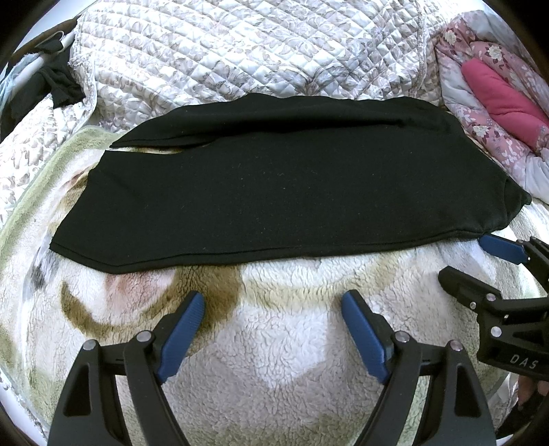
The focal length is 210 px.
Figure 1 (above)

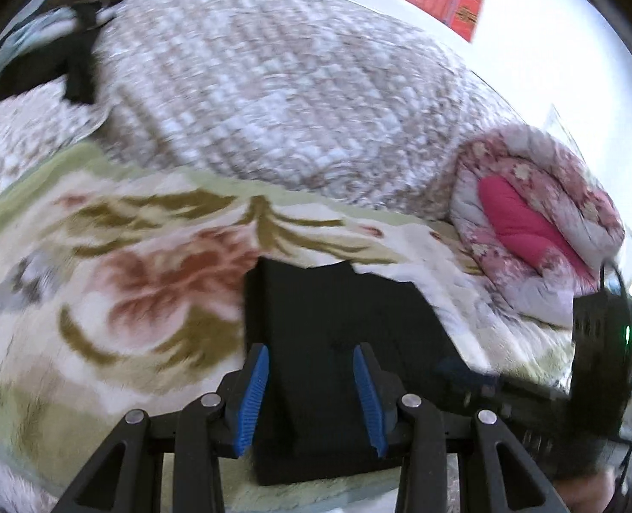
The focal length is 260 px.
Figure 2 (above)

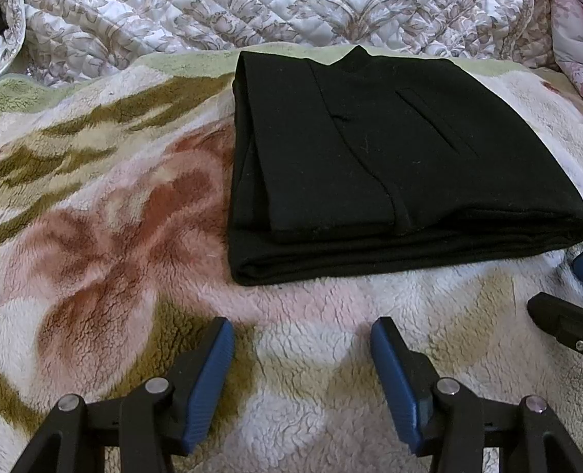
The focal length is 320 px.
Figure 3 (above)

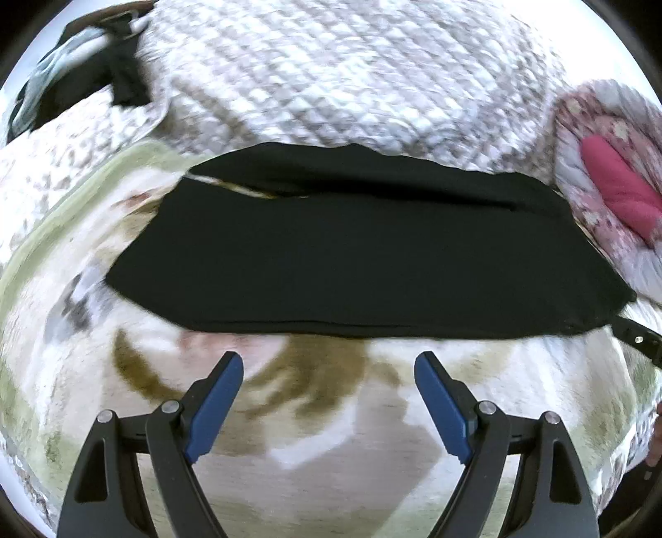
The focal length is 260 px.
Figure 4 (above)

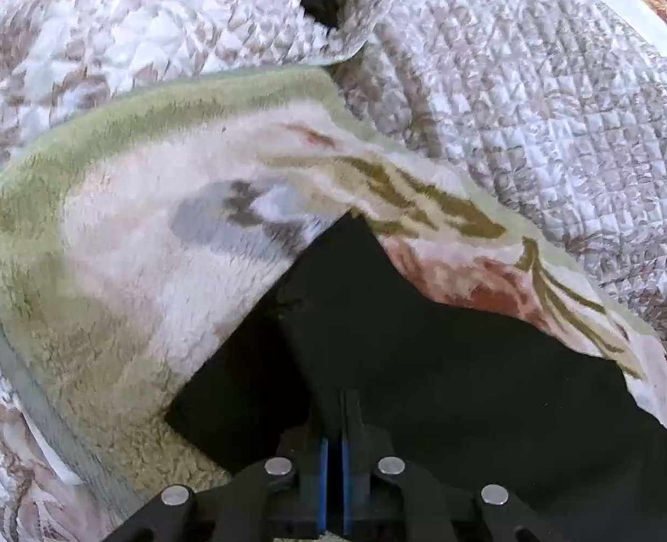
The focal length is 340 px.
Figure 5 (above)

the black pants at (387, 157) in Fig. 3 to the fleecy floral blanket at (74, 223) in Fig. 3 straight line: 193 mm
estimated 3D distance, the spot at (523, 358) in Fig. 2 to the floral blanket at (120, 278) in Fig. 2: 525 mm
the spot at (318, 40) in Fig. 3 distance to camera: 346 mm
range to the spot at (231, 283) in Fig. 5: 141 mm
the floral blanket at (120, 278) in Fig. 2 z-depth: 211 mm
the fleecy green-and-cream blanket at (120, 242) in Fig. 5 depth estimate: 145 mm
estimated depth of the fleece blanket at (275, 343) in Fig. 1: 98 mm
